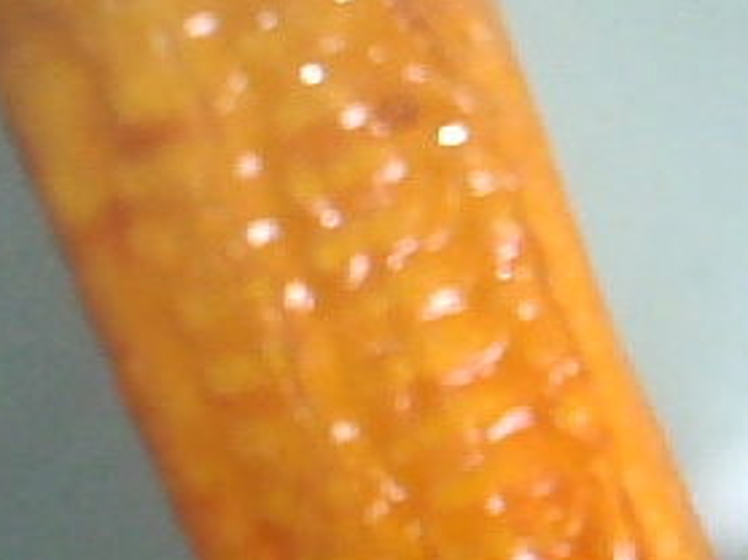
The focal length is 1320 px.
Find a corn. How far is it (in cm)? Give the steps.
Location: (262, 90)
Edges: (194, 547), (625, 364)
Apparent span = √((625 − 194)² + (547 − 364)²) = 468 px
True span ≈ 3.1 cm
Distance from the camera = focal length × true span / apparent span = 1320 × 3.1 / 468 = 8.7 cm
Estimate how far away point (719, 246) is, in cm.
12.7
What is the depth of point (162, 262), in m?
0.082
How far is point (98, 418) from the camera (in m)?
0.119
